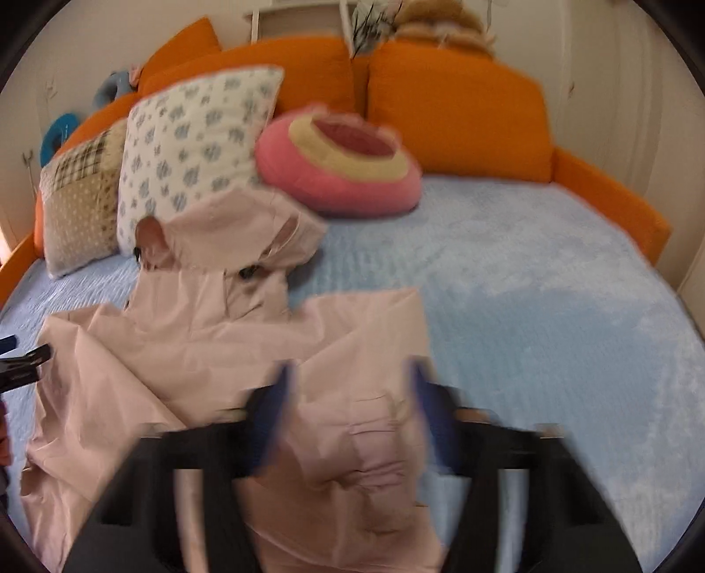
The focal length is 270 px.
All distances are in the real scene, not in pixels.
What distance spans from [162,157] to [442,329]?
21.87 inches

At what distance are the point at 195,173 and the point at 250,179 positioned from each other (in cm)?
10.8

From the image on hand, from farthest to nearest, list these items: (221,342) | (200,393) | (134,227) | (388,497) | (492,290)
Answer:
(134,227), (492,290), (221,342), (200,393), (388,497)

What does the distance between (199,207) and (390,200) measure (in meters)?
0.330

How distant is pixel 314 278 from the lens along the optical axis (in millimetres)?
376

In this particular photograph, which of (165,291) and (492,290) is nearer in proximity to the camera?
(165,291)

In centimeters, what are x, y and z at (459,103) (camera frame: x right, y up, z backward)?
(28.0, 49.6, -54.5)

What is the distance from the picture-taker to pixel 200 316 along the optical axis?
10.18 inches

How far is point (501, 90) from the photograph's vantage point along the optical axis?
0.519 m

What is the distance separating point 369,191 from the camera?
0.450 metres

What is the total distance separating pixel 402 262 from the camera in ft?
1.301

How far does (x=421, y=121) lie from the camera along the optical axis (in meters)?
0.577

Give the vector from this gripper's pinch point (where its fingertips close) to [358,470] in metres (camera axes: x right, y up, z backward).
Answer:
(0.002, -0.084, -0.028)

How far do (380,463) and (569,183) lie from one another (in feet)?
2.924

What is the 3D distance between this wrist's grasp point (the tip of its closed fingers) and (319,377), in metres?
0.085

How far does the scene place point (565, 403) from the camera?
19.4 cm

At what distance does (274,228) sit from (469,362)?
1.036 feet

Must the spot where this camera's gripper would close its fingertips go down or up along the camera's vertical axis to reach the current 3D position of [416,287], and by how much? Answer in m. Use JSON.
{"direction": "up", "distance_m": 0.045}

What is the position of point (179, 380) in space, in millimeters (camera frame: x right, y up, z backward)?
(-166, -83, -213)

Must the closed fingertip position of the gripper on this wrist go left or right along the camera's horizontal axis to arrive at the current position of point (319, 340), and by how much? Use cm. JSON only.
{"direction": "left", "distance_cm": 3.1}

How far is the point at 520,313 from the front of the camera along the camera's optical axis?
302mm

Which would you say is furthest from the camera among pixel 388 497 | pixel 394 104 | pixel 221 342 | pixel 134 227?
pixel 394 104

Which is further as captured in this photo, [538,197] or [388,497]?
[538,197]

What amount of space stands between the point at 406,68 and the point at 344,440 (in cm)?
77.8

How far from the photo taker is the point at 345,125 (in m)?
0.450

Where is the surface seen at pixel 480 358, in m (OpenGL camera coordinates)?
(0.129, -0.065, -0.249)

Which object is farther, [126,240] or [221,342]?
[126,240]
